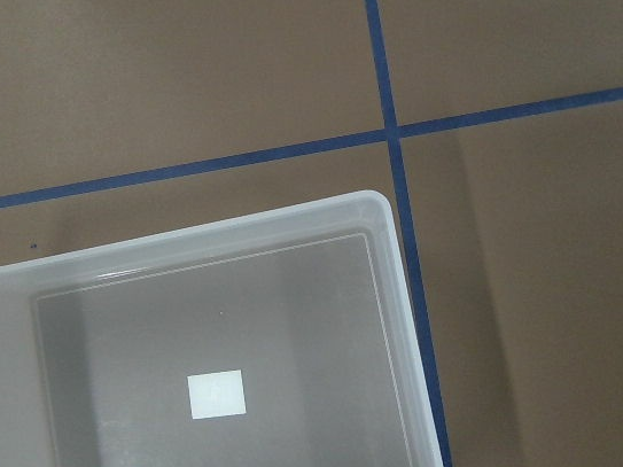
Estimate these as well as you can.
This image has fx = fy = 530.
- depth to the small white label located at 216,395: 17in
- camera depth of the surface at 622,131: 17in
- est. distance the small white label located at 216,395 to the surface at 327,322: 4in
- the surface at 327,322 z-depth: 17in
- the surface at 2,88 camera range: 19in
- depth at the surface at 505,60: 17in
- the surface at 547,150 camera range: 17in
